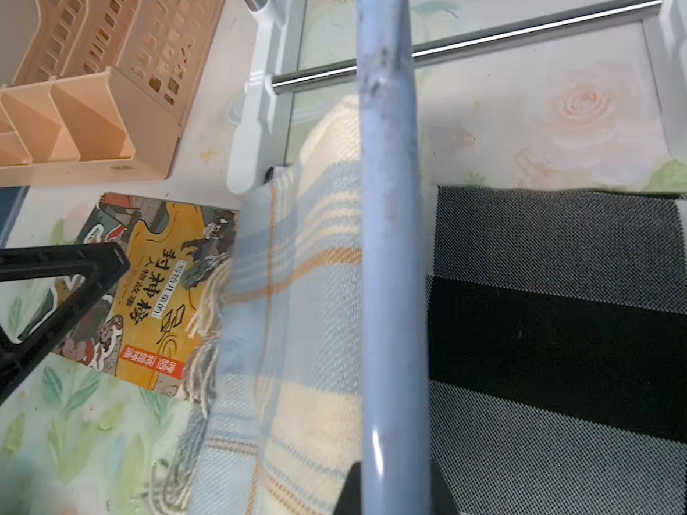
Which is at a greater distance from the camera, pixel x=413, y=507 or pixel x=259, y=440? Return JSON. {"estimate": "pixel x=259, y=440"}
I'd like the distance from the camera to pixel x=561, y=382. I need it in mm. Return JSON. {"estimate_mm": 253}
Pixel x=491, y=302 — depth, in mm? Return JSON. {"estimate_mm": 286}
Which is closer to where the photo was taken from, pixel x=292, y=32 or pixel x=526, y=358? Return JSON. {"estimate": "pixel x=526, y=358"}
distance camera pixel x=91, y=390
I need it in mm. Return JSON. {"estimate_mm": 416}
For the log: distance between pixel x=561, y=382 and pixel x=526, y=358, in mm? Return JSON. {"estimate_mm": 26}
